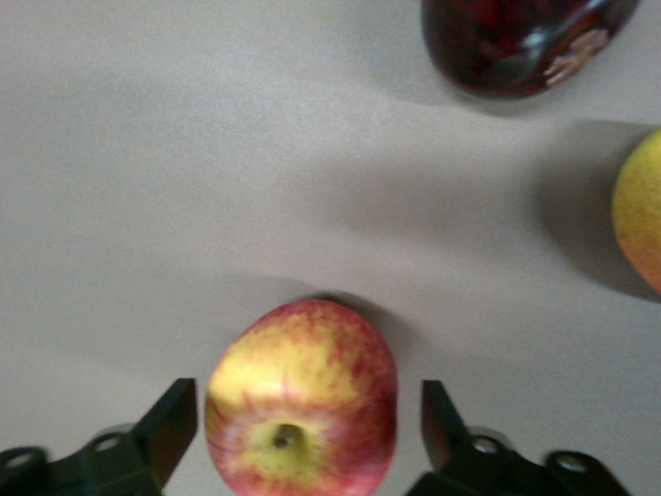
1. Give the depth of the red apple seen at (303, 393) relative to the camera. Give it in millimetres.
About 124mm from the camera.
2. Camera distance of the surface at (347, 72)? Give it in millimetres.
Depth: 161mm.
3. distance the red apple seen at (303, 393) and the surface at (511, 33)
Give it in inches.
Just about 4.7in.
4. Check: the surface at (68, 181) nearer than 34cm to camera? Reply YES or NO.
YES
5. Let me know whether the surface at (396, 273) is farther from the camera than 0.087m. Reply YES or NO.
YES
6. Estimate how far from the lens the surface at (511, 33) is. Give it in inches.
It's about 4.2in away.
